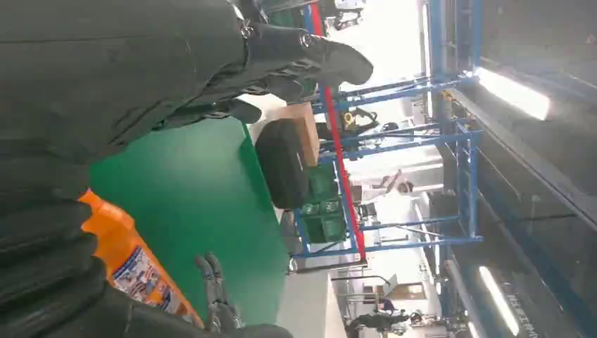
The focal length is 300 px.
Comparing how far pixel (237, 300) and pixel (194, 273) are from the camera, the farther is pixel (237, 300).
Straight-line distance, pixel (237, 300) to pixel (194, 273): 16 centimeters.
